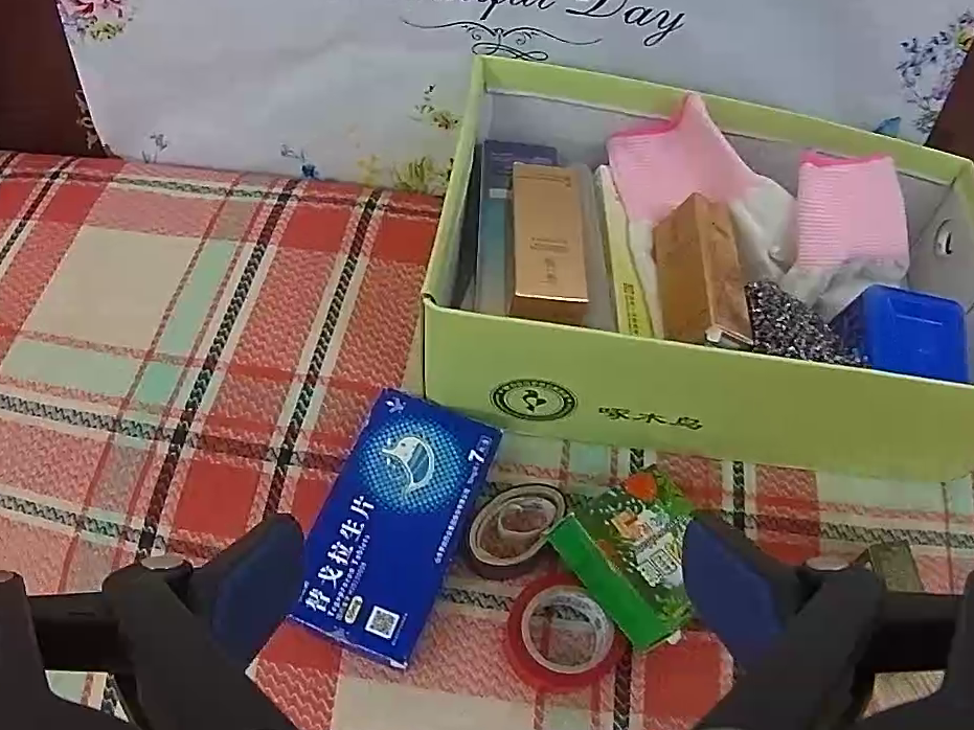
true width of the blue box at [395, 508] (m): 0.056
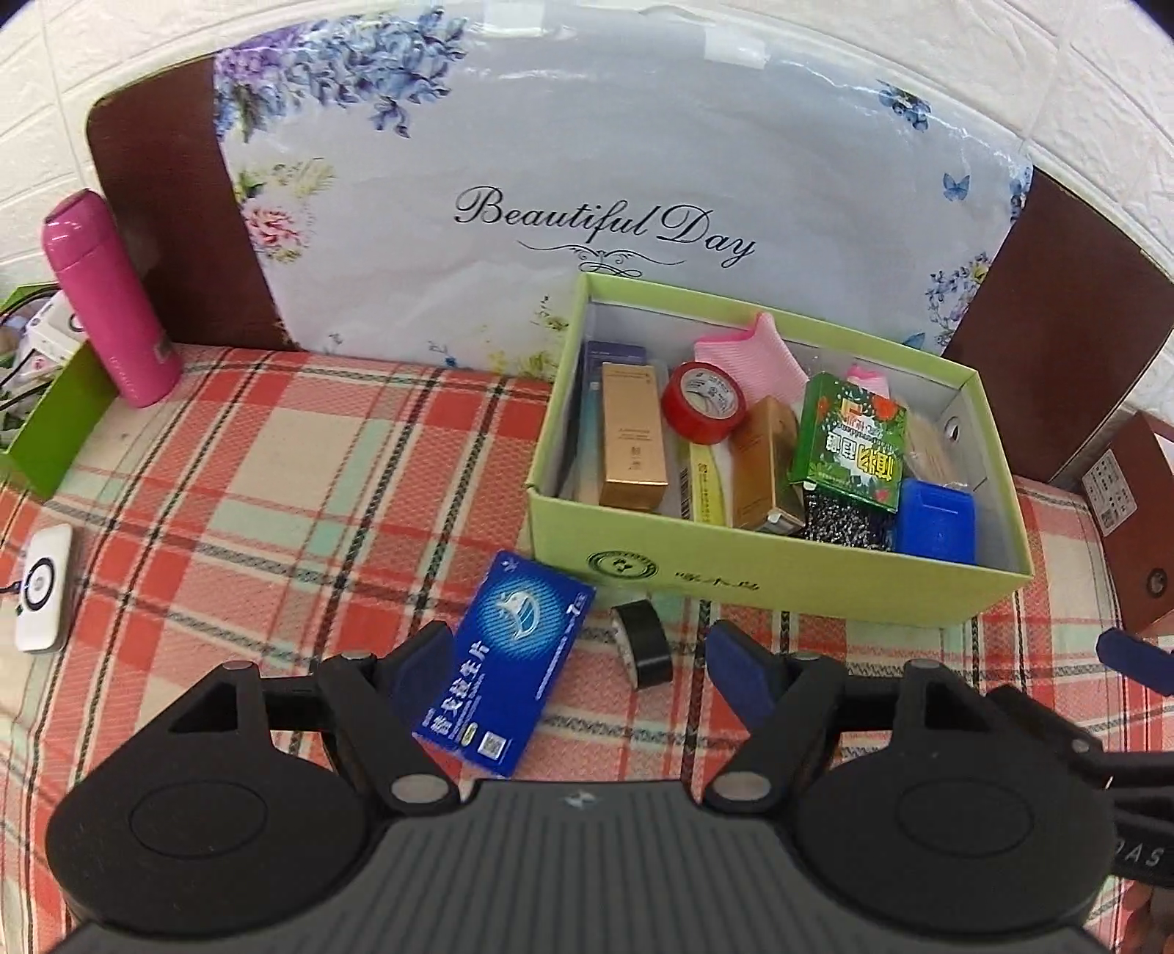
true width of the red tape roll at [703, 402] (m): 0.045
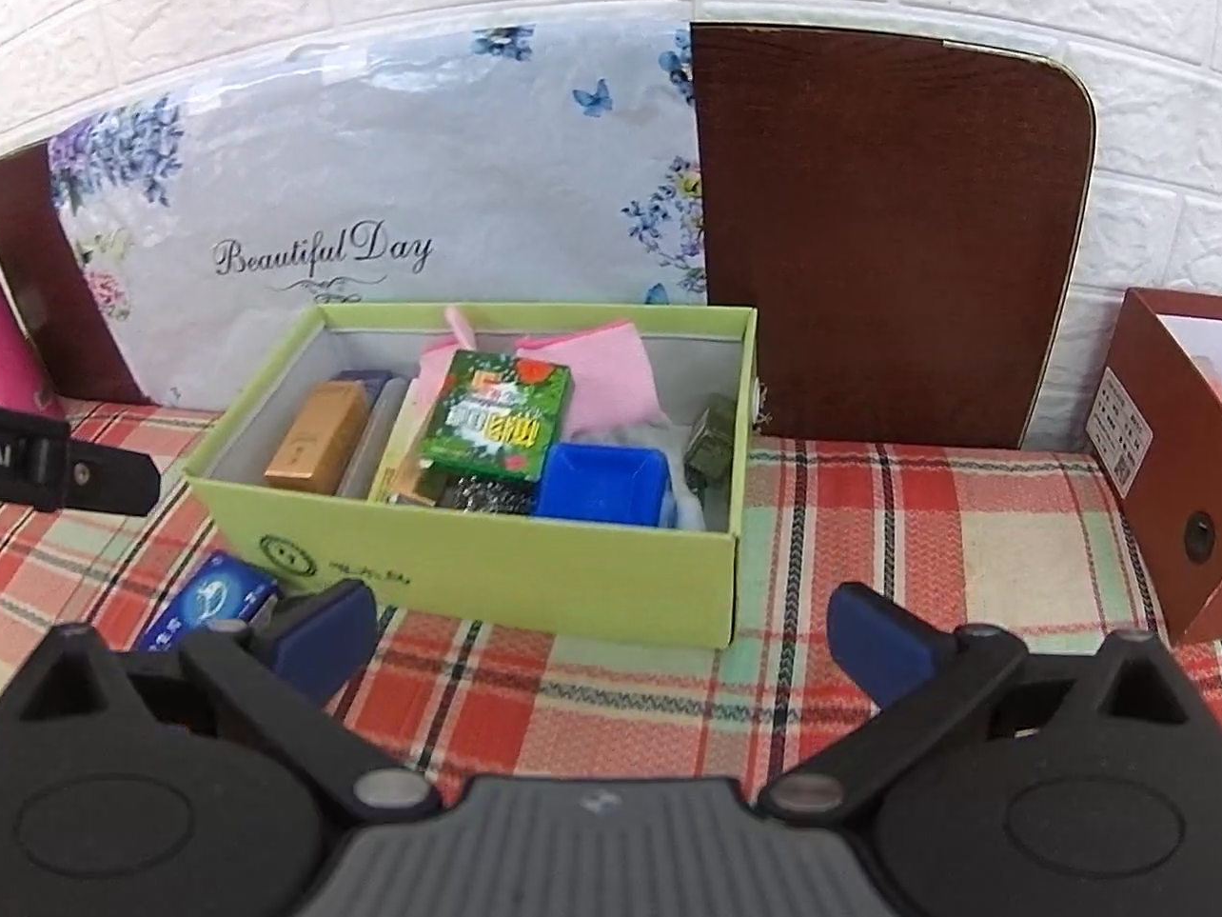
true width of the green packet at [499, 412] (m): 0.062
